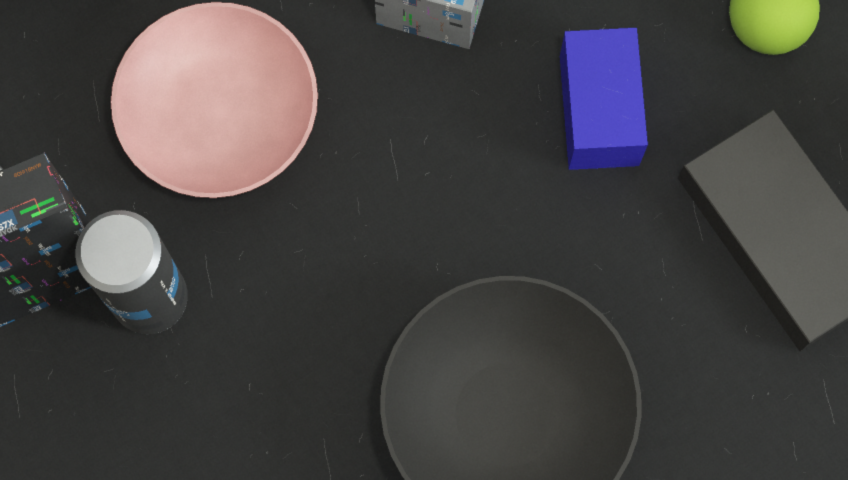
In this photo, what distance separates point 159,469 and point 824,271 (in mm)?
469

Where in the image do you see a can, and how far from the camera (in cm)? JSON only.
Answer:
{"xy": [132, 271], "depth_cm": 106.8}

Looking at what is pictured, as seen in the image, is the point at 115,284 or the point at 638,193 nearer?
the point at 115,284

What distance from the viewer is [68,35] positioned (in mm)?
1250

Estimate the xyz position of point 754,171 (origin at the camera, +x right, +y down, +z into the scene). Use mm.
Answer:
(227, -47, 1190)

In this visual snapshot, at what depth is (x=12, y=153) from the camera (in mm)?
1227

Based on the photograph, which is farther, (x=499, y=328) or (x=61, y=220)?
(x=499, y=328)

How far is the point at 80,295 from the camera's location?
1.201 metres

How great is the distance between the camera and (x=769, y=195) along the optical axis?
46.68 inches

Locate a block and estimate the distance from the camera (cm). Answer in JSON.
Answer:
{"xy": [603, 98], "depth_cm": 118.7}

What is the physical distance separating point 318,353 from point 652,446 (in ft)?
0.774

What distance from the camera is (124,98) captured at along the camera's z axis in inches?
47.82

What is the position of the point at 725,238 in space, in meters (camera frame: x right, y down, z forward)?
(0.208, -0.001, 1.199)

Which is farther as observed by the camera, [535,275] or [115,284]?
[535,275]

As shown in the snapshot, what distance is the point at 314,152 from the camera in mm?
1228

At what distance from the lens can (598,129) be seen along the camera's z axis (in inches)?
46.51

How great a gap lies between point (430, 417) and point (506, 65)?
0.262 meters

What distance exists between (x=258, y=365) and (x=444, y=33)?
0.269 m

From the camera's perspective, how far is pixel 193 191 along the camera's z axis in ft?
3.903
